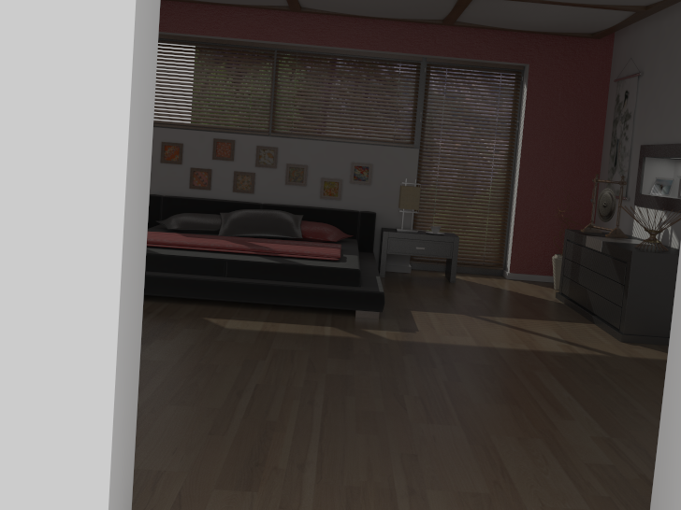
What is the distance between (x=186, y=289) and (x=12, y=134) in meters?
3.98

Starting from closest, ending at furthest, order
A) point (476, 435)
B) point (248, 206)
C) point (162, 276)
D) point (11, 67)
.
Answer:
point (11, 67) → point (476, 435) → point (162, 276) → point (248, 206)

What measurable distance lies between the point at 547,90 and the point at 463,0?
1868mm

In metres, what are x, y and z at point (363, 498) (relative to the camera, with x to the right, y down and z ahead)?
(0.07, 0.77, 2.65)

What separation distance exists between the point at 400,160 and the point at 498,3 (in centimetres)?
194

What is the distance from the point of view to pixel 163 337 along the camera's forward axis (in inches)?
182

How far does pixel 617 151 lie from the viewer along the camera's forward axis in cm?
744

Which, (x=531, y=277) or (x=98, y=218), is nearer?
(x=98, y=218)

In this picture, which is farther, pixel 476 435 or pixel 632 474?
pixel 476 435

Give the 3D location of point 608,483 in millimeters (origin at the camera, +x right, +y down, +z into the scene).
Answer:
(947, 808, 2909)

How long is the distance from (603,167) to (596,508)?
5725 millimetres

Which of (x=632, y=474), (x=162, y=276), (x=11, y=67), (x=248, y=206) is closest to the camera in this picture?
(x=11, y=67)

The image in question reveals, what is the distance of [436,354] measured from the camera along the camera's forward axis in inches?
185

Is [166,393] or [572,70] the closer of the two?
[166,393]

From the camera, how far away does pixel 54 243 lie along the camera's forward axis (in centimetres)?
167

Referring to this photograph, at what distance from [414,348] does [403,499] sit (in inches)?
85.0

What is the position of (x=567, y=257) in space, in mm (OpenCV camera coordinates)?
(1916, 20, 6924)

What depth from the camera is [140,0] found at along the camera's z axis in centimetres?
164

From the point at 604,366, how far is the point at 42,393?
12.0 feet

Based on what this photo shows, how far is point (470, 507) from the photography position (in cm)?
263

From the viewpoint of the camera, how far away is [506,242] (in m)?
8.28

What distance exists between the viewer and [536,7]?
21.0 feet

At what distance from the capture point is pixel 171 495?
2.58 m
